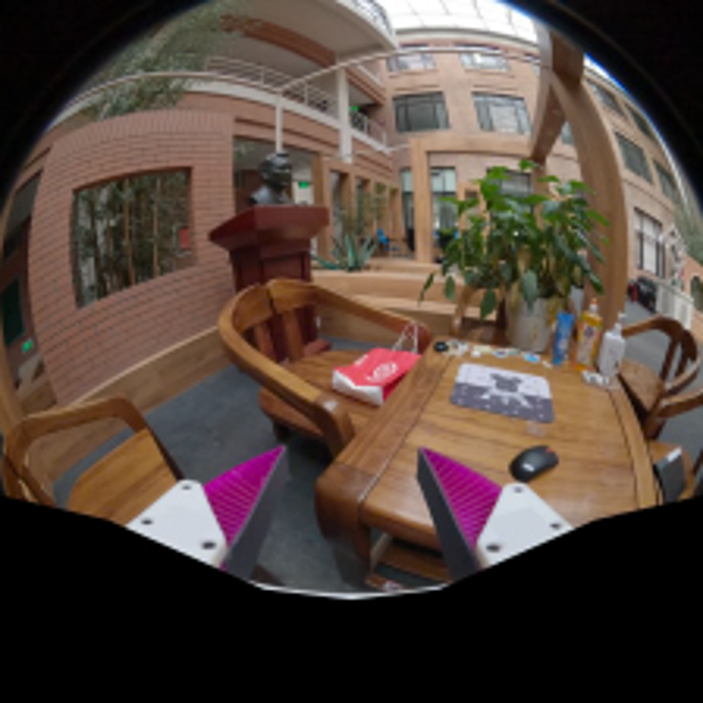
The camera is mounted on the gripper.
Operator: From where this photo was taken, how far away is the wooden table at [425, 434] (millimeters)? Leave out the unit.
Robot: 483
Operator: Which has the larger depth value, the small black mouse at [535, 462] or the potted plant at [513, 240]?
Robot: potted plant
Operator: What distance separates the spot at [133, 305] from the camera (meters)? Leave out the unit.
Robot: 1.34
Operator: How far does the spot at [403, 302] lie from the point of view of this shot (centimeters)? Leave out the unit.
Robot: 210
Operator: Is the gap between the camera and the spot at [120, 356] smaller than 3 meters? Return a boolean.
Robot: True
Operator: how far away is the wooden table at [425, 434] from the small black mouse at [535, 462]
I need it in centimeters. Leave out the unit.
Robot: 22
